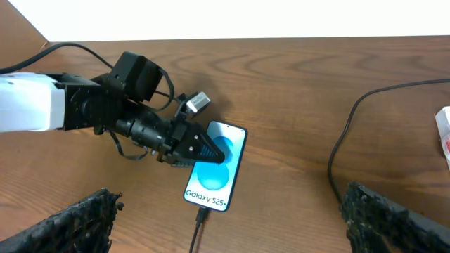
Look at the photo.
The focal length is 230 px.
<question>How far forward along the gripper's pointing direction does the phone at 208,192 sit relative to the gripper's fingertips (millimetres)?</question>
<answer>Around 237mm forward.</answer>
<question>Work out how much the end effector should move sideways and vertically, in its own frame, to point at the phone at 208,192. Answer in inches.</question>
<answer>Move 1.0in to the left and 7.7in down.</answer>
